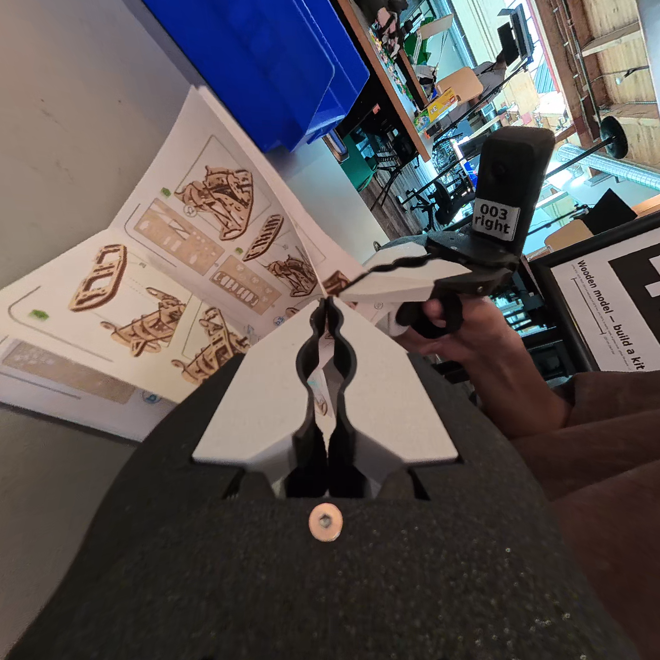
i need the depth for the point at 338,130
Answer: Depth: 1402 mm.
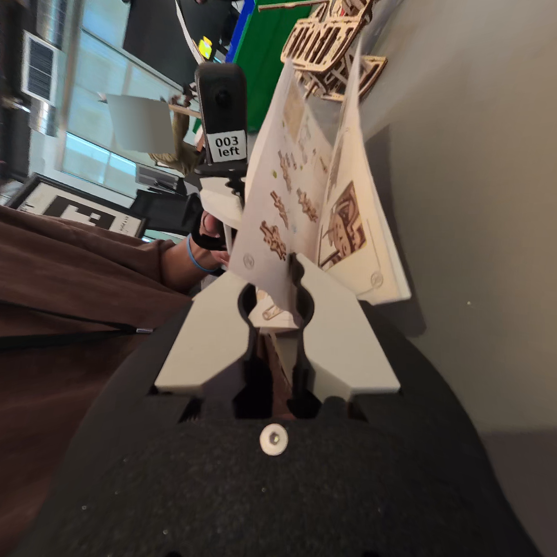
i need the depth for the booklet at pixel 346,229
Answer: Depth: 129 mm.
